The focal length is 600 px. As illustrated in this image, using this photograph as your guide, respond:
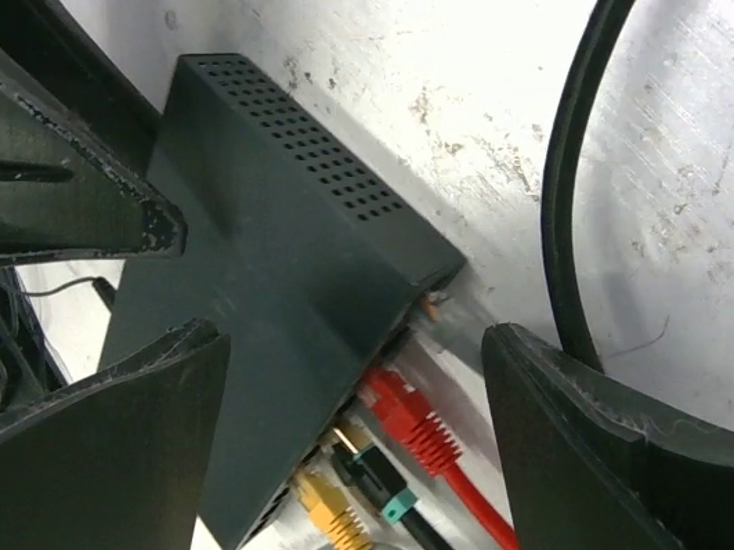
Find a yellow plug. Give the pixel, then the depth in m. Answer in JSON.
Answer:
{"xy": [336, 511], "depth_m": 0.201}

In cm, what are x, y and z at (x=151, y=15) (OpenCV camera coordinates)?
(-7.8, -9.4, 21.4)

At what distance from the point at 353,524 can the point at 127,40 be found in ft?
0.644

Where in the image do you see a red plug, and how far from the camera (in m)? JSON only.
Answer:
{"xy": [412, 422], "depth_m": 0.166}

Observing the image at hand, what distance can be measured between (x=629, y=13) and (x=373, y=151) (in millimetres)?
74

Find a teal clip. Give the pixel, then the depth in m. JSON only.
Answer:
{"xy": [398, 506], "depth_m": 0.184}

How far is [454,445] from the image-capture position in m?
0.171

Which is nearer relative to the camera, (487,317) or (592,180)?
(592,180)

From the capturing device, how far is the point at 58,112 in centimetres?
14.2

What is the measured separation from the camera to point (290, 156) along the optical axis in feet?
0.521

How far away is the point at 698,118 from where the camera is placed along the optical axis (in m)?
0.119

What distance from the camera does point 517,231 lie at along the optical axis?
0.493ft

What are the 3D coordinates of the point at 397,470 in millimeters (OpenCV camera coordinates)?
(10, 61, 190)

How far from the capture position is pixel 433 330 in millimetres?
175

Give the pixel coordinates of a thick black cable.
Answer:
(563, 163)

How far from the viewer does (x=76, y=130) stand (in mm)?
146

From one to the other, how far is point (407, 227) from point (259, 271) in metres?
0.046

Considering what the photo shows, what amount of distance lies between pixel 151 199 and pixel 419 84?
0.254ft

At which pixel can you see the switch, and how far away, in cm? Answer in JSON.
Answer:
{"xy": [267, 274], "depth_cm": 17.3}

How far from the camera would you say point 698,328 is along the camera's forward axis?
13.0cm

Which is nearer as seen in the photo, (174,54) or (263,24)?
(263,24)

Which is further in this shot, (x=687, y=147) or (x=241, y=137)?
(x=241, y=137)
